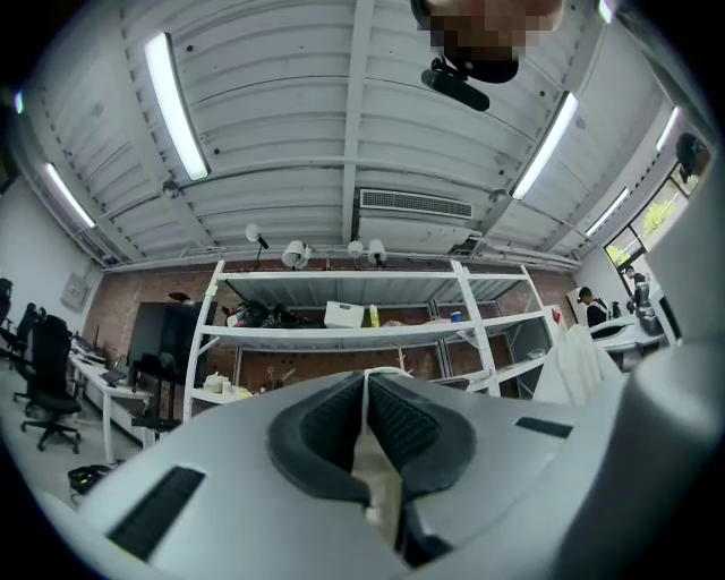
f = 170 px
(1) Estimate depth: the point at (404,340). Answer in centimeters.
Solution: Approximately 126.1 cm
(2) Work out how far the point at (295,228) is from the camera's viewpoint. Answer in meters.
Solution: Approximately 1.998 m
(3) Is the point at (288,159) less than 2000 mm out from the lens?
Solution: Yes
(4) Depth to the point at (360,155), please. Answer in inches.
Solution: Approximately 51.6 in
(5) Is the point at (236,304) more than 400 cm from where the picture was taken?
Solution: No
